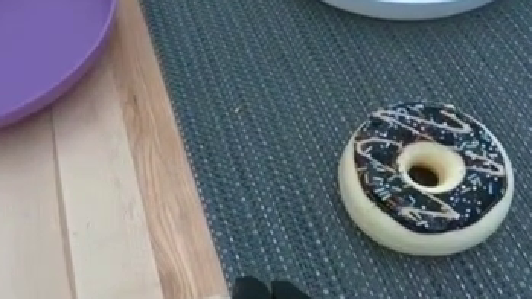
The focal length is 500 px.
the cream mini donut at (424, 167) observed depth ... 0.25 meters
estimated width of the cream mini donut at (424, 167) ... 0.08 meters
